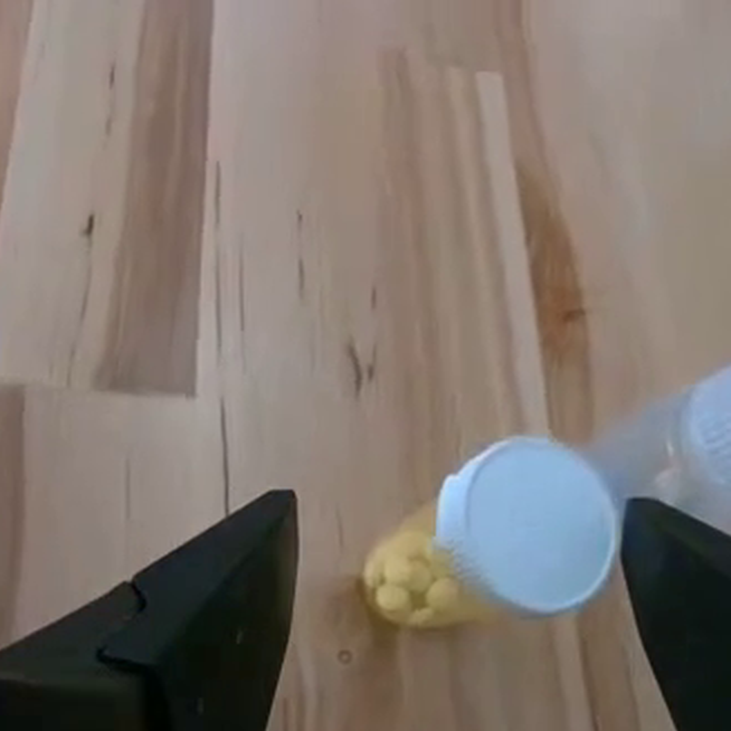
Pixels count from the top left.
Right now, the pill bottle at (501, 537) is 5 mm from the gripper tips.
